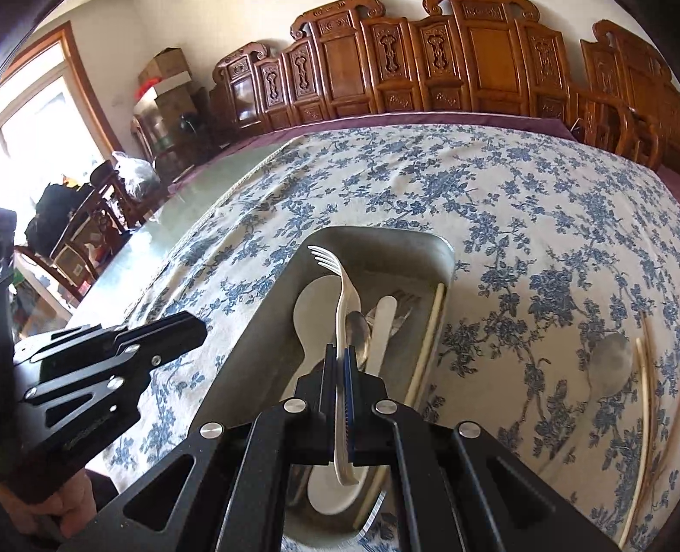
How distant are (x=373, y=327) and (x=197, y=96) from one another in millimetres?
2151

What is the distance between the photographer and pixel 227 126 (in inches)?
60.11

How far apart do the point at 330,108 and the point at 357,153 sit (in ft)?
3.140

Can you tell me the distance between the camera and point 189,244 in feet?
1.348

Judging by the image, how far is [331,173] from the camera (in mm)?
427

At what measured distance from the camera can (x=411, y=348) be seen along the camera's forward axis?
18.4 centimetres

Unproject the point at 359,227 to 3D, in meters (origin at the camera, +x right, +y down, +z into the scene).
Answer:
(0.016, -0.039, 0.212)

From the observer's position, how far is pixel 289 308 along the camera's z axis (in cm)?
20.9

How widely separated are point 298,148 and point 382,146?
0.225 metres

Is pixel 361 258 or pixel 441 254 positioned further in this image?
pixel 361 258

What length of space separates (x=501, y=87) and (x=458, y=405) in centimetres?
121.3

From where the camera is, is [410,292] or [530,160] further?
[530,160]

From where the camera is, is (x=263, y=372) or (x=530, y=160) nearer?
(x=263, y=372)

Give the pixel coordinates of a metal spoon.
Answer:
(609,355)

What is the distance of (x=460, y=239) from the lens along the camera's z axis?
0.247 metres

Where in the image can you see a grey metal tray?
(254, 338)

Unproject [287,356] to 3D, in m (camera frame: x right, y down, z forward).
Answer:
(-0.043, 0.065, 0.206)

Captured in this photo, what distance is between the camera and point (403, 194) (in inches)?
12.85

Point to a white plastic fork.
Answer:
[343,290]

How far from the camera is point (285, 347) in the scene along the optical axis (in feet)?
0.677
